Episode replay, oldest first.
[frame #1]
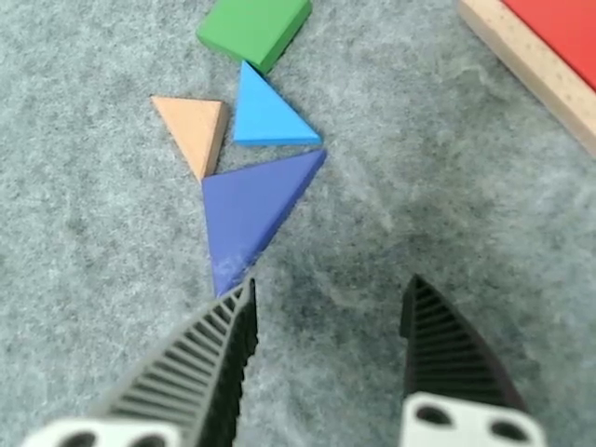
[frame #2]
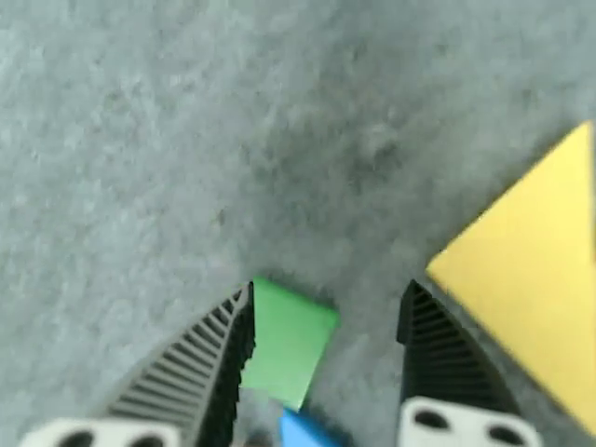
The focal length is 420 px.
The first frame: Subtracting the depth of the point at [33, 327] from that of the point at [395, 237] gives -2.4 centimeters.
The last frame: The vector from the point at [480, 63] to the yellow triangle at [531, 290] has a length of 7.9 centimeters.
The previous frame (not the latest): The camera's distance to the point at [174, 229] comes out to 15.1 centimeters.
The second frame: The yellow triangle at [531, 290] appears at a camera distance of 13.6 centimeters.
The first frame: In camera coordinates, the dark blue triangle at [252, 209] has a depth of 13.5 centimeters.
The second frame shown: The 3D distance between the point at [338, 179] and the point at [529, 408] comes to 10.6 centimeters.
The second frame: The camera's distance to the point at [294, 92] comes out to 16.6 centimeters.
